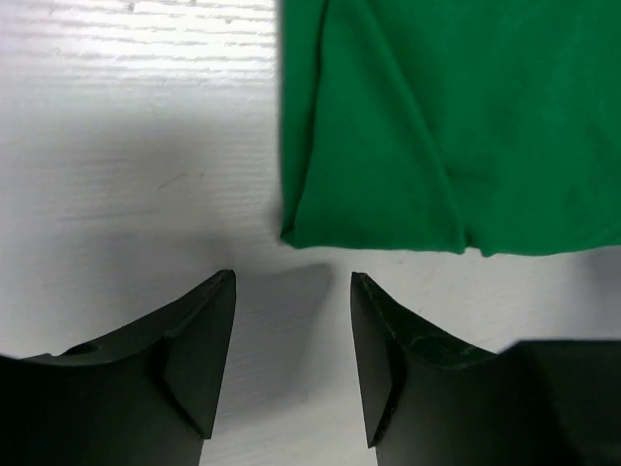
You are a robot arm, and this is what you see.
How far does the camera sit from pixel (352, 414)? Spell it out.
Eight inches

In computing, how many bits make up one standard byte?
One standard byte is made up of eight bits.

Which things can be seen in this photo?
A piece of green fabric, a pale surface and two black gripper fingers are in view.

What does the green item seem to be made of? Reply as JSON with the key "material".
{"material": "fabric"}

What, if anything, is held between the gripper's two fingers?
Nothing

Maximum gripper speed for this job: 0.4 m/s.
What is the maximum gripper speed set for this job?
The maximum gripper speed is set to 0.4 m/s.

Pixel (406, 101) is how far from the camera? Spell it out.
Six inches

